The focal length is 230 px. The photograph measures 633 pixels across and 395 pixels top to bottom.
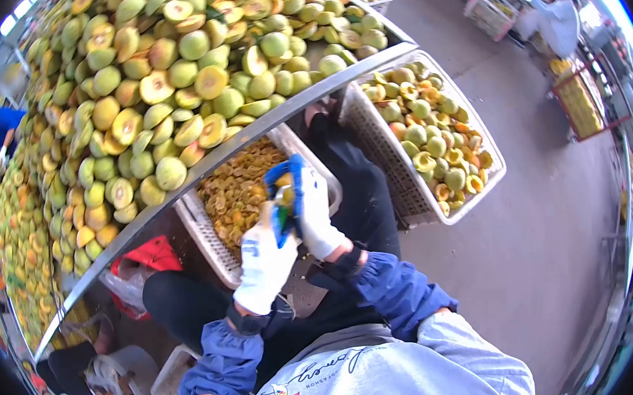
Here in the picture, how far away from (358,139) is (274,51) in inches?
17.75

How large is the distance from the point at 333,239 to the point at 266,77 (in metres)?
0.317

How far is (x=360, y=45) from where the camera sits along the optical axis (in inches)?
17.82

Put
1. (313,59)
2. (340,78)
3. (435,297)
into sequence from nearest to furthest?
(435,297) < (340,78) < (313,59)

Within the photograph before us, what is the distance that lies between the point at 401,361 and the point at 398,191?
56.8 centimetres

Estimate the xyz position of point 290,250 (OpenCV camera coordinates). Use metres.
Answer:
(-0.036, 0.074, 0.317)

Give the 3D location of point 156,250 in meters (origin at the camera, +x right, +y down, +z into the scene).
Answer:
(-0.532, 0.182, 0.623)

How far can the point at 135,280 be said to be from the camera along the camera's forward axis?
1.632 feet

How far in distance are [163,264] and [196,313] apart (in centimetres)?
23.7

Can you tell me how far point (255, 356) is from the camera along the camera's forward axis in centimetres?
28.0

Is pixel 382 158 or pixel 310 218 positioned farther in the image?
pixel 382 158

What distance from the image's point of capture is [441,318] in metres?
0.262

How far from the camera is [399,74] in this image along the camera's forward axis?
0.654 meters

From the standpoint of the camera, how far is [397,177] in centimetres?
67.3

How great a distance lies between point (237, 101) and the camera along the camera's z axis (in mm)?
379

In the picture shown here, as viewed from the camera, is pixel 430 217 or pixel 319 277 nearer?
pixel 319 277

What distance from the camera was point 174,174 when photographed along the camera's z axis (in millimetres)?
328

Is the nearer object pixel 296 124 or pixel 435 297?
pixel 435 297

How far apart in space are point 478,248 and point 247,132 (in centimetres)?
86.1

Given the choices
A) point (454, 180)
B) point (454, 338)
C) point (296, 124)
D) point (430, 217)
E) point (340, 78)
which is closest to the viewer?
point (454, 338)

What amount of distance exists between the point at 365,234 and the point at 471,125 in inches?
22.53

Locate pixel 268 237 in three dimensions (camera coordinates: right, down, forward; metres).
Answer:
(-0.063, 0.053, 0.301)

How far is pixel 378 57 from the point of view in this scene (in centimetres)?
42.7
